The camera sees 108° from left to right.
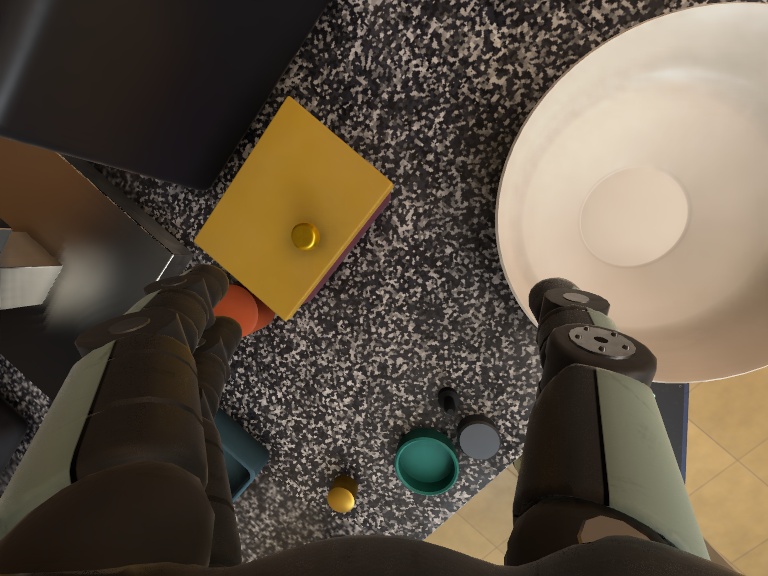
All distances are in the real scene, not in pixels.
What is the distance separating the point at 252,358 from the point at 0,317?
0.314 m

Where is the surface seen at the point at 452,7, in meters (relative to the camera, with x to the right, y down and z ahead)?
(0.062, -0.256, 0.256)

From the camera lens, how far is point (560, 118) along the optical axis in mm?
231

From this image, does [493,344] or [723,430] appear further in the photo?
[723,430]

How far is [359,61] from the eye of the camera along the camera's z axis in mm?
273

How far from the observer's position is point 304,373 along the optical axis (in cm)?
32.4

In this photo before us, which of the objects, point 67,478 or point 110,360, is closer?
point 67,478

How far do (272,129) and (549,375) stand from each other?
257mm

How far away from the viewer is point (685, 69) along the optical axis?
21.5 cm

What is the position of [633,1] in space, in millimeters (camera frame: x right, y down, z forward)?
(210, -241, 237)

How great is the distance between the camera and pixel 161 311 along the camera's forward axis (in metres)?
0.090

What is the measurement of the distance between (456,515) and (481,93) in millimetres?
1663

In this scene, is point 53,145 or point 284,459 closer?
point 53,145

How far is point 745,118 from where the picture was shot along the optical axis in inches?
8.66

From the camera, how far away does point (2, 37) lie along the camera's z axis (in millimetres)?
138

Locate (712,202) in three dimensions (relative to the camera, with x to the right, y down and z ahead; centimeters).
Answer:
(27.8, -7.2, 23.8)

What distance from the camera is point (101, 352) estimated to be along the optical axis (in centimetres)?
6.9

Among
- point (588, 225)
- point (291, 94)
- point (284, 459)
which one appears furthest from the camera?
point (284, 459)

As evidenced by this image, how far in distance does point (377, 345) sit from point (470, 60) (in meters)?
0.290

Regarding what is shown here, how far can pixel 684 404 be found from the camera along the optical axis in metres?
0.883

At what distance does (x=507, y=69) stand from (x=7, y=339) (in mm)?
637

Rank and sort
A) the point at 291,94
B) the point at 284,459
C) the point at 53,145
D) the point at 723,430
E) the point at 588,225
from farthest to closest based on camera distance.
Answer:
1. the point at 723,430
2. the point at 284,459
3. the point at 291,94
4. the point at 588,225
5. the point at 53,145

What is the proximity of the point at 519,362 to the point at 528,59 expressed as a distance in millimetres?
284
